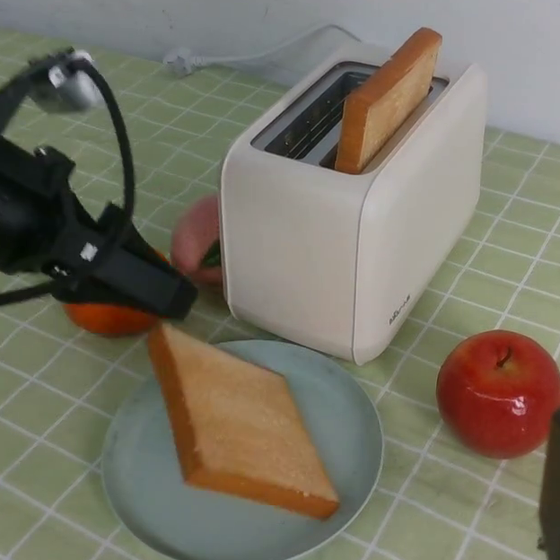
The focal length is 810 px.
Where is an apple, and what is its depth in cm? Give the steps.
Pixel: (500, 391)
Edge pixels: (470, 449), (526, 337)
Size in the image = √((526 − 470)² + (449 − 337)²) = 125 px
Actual size ≈ 8.1 cm
Distance from the camera = focal length × actual size ÷ size in the image = 810 × 8.1 ÷ 125 = 52.5 cm
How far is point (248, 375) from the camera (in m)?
0.534
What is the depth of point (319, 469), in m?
0.518
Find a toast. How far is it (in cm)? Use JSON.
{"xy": [384, 100], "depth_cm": 50.5}
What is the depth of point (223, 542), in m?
0.503
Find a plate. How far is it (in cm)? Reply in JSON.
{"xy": [221, 533], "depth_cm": 50.8}
